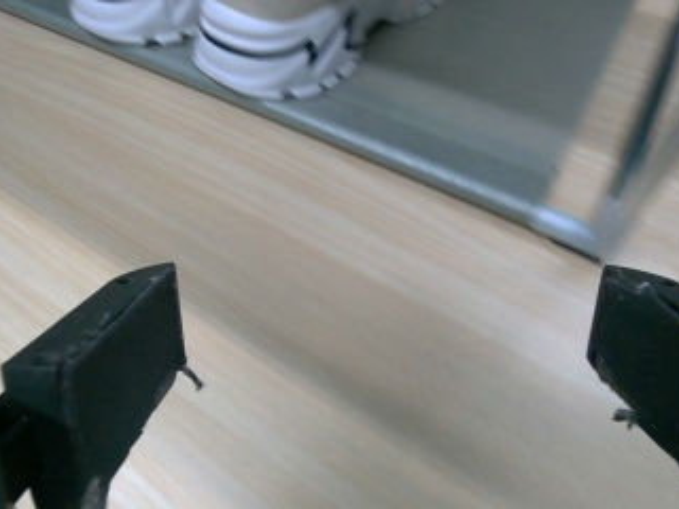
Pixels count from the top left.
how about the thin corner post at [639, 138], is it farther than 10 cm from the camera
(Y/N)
Y.
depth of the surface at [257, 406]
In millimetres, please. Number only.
174
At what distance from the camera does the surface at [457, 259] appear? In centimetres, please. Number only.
20.2
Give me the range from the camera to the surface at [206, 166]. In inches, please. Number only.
9.3
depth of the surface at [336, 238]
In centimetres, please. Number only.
21.0
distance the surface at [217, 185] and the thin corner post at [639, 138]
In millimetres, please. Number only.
211
